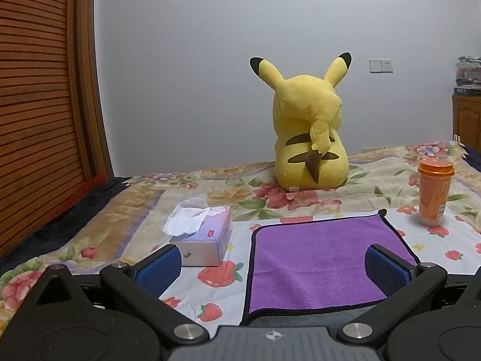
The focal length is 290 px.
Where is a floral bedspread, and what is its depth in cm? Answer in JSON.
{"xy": [126, 231], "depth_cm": 63.3}
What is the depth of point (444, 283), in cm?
8.4
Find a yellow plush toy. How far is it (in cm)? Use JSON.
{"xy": [311, 156], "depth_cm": 80.0}
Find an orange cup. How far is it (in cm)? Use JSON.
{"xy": [435, 173], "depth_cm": 50.3}
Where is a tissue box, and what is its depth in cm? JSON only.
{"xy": [203, 248], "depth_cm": 47.5}
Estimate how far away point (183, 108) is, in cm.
176.0
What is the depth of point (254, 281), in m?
0.425
